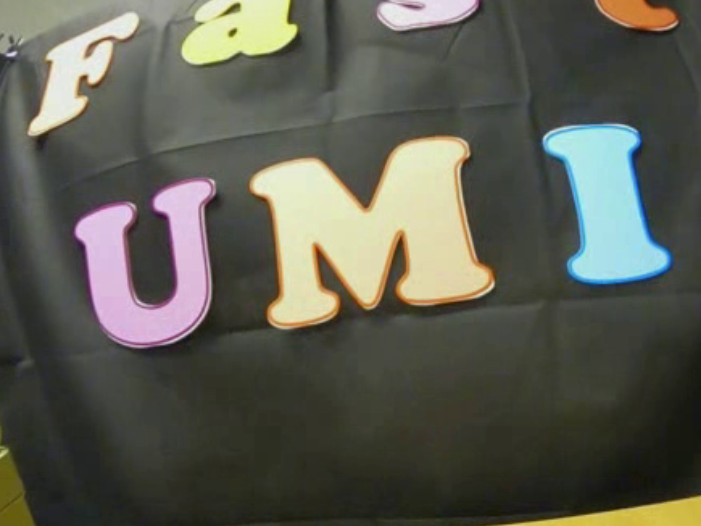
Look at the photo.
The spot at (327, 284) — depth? 837 millimetres
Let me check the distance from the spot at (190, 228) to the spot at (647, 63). 875 millimetres
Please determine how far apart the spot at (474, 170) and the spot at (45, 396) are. 916 millimetres
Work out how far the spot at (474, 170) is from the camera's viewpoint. 831 millimetres
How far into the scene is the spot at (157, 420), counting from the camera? 856 millimetres
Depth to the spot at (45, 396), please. 918 millimetres
